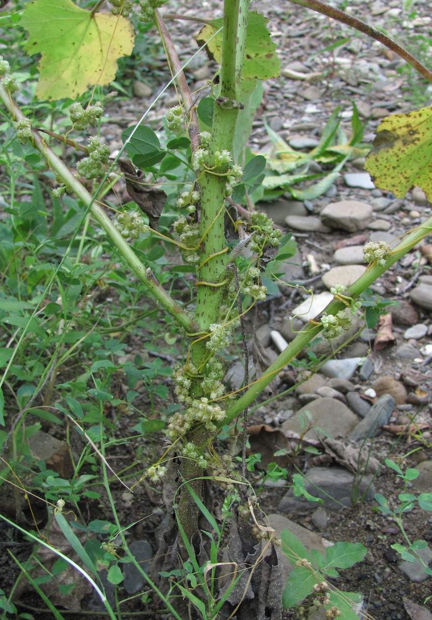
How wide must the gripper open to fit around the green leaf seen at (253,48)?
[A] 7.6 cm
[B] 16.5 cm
A
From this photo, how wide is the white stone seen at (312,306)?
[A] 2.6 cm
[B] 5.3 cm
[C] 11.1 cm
A
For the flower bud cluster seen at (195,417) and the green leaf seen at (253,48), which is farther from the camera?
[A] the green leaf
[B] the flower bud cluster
A
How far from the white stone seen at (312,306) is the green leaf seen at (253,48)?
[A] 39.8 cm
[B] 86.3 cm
A
